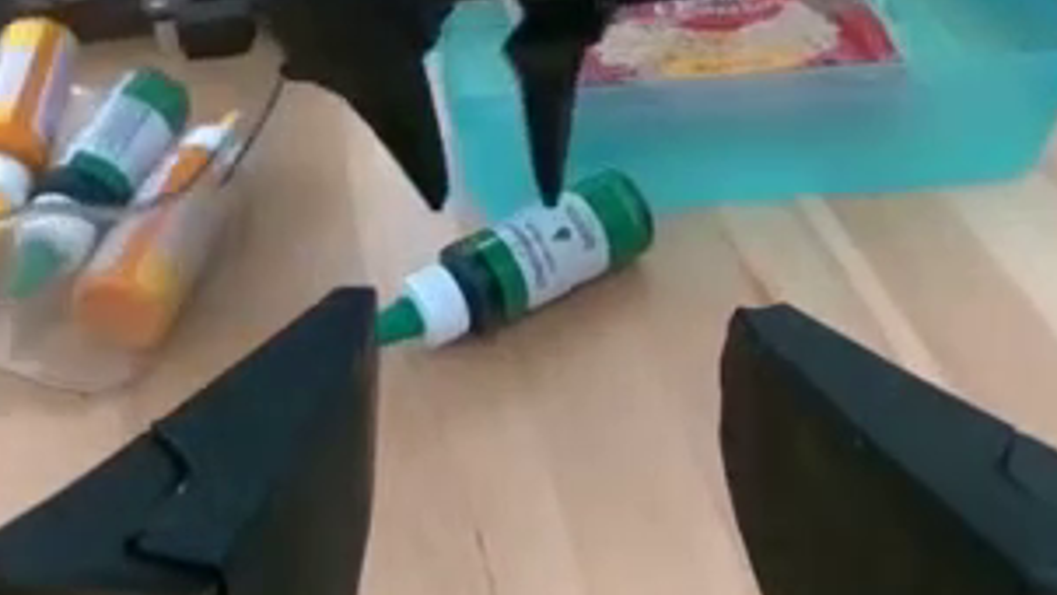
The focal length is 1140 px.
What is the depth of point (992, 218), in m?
0.451
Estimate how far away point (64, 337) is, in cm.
40.3
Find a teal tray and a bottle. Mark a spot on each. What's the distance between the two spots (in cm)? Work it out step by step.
Teal tray: pixel (929, 120), depth ~ 44.2 cm
Bottle: pixel (547, 250), depth ~ 41.1 cm
Gap across the image ~ 15.9 cm
Depth gap = 44.2 - 41.1 = 3.1 cm
Total distance = sqrt(gap across the image**2 + depth gap**2) = sqrt(15.9**2 + 3.1**2) = 16.2 cm
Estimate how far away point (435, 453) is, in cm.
37.9
